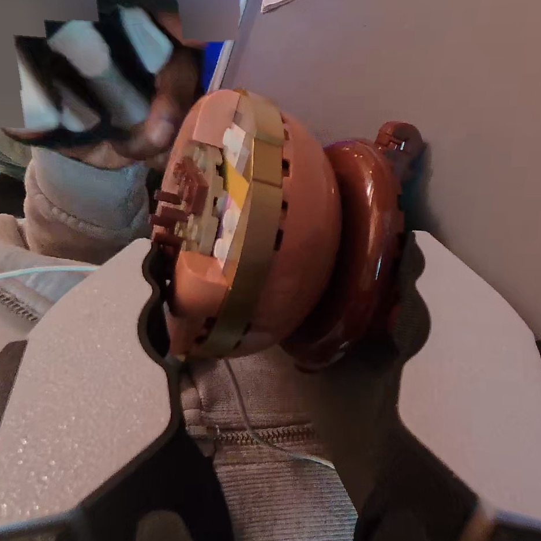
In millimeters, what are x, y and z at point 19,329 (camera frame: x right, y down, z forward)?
(-131, 31, 248)

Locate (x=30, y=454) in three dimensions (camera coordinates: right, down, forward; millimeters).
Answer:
(-35, 27, 69)

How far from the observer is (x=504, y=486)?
63 mm

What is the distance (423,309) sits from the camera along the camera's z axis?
0.311 feet

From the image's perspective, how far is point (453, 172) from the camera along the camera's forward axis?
0.450 ft

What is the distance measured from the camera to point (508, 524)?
5.9 cm

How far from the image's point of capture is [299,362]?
0.151m

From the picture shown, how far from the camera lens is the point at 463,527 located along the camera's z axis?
0.062m

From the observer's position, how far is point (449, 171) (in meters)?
0.139

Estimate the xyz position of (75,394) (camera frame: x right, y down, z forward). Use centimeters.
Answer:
(-3.2, 2.1, 7.8)

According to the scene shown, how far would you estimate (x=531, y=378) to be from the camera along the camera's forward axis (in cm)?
7.8

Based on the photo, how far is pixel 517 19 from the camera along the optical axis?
125 millimetres

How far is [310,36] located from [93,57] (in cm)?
12.8
